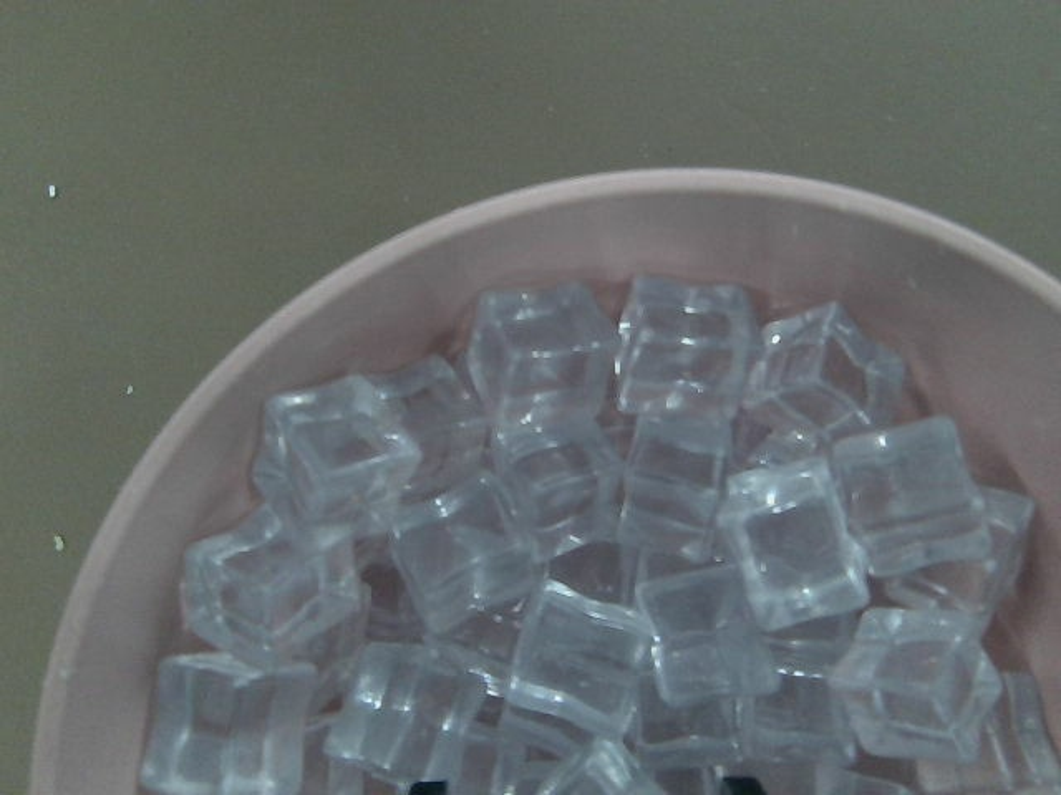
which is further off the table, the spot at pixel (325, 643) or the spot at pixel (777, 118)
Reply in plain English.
The spot at pixel (325, 643) is higher.

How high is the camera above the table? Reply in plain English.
The camera is at 214 mm.

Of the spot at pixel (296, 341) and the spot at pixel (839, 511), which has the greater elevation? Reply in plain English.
The spot at pixel (296, 341) is higher.

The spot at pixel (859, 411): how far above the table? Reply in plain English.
Its height is 67 mm.

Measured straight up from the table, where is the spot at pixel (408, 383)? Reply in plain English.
Its height is 66 mm.

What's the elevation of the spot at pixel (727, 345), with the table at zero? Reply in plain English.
It's 62 mm up.

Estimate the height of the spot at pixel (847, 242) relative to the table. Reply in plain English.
It's 89 mm up.

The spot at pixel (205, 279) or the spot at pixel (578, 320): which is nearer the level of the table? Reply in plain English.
It's the spot at pixel (205, 279).

